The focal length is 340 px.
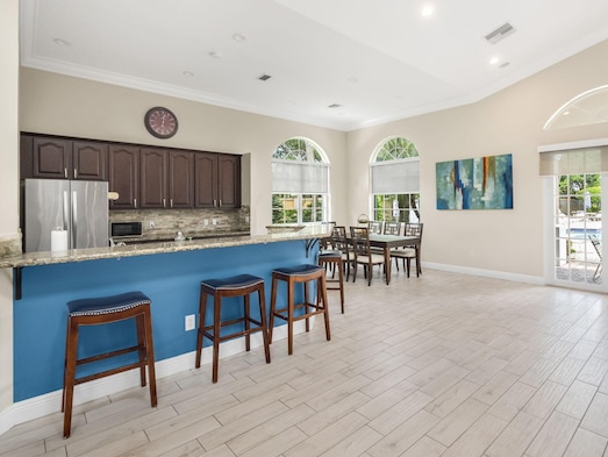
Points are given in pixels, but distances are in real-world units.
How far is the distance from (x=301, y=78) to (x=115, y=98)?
9.00 feet

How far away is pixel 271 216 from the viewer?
6.91m

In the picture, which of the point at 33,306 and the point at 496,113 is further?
the point at 496,113

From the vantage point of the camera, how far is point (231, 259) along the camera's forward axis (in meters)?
3.02

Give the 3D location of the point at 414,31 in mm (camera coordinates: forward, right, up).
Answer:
(3984, 1339, 2374)

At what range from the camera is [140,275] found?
2.56m

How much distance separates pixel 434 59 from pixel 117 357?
4.99m

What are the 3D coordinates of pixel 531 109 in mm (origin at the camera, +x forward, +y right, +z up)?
(5139, 3600, 1874)

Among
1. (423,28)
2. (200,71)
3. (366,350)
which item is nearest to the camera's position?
(366,350)

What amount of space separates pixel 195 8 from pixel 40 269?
109 inches

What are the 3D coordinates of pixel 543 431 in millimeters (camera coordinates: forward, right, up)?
(1902, 1356, -1146)

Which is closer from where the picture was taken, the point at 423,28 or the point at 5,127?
the point at 5,127

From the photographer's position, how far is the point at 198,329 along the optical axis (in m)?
2.81

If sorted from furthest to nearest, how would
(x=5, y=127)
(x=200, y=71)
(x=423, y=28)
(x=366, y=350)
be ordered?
(x=200, y=71), (x=423, y=28), (x=366, y=350), (x=5, y=127)

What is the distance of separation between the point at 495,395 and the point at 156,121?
18.3 ft

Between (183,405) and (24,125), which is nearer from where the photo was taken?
(183,405)

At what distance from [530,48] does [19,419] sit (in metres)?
6.57

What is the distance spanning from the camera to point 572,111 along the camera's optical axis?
477 centimetres

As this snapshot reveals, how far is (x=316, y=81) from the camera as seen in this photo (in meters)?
5.37

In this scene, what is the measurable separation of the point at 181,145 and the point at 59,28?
2.22 meters

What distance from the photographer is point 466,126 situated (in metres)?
6.01

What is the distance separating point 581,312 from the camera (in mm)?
3909

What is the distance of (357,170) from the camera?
8.06m
